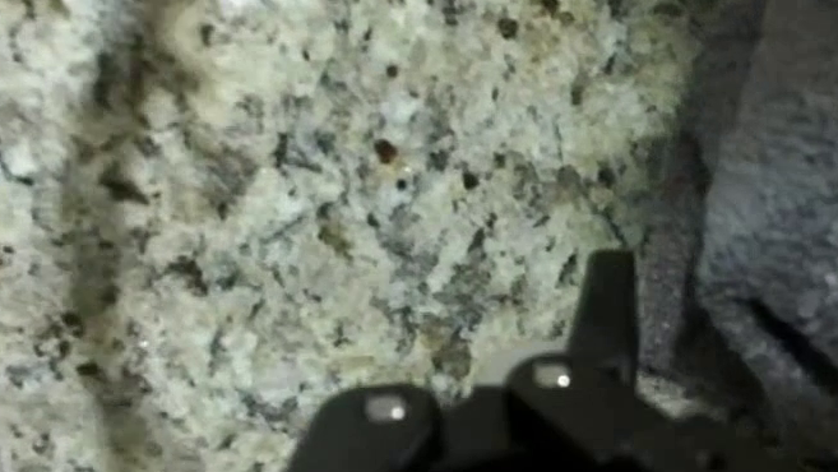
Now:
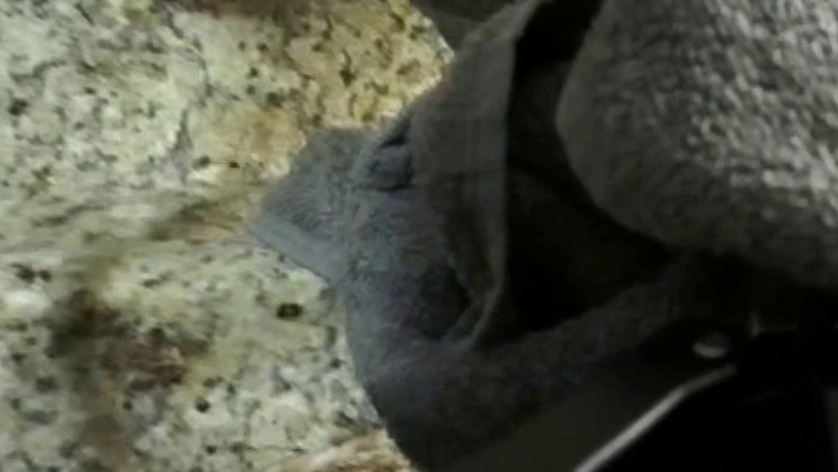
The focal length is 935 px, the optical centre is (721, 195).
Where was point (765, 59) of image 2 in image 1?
moved
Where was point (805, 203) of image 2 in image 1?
moved
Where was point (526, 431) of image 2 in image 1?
on the gripper
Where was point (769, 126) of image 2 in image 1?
moved
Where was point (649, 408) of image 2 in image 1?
on the gripper
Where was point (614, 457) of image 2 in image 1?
on the gripper
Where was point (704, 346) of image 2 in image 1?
on the gripper
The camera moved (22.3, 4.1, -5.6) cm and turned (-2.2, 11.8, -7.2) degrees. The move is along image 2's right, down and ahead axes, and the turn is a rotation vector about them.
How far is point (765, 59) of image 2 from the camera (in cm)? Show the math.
In image 1: it moved, so can't triangulate
Estimated depth ≈ 11.6 cm
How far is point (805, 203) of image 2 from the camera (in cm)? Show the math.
In image 1: it moved, so can't triangulate
Estimated depth ≈ 11.1 cm
